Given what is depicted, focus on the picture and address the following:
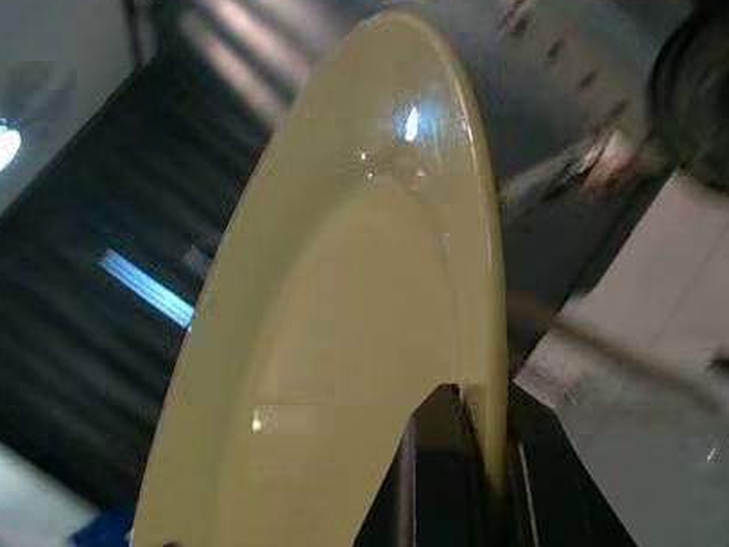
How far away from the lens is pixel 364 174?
0.185 m

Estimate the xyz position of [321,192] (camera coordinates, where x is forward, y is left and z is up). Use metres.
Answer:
(0.203, 0.012, 0.022)

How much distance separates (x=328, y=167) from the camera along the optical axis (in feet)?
0.651

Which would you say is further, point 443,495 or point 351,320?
point 351,320

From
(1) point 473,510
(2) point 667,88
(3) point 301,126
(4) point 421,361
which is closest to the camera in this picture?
(1) point 473,510

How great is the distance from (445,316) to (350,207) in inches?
2.48

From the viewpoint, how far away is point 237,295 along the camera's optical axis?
23.0 centimetres

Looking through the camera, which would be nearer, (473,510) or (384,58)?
(473,510)

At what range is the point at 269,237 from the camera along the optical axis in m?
0.221

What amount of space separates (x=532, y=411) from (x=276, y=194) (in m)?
0.143

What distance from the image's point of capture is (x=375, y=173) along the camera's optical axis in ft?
0.592

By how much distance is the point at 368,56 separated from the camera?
0.549 ft

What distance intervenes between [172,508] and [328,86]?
13.1 cm

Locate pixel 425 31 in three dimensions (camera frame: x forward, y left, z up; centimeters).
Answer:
(13.3, -1.1, 4.4)

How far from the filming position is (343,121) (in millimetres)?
187

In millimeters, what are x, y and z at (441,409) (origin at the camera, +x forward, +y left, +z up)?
(88, -9, -17)

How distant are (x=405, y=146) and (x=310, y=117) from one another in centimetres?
4.5

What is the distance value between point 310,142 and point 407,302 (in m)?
0.068

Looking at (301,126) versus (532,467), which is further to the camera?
(301,126)

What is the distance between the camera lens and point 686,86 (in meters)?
1.074

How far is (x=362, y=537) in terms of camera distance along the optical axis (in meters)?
0.074

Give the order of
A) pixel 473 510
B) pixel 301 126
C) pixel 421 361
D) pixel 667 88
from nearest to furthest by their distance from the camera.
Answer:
pixel 473 510 < pixel 421 361 < pixel 301 126 < pixel 667 88
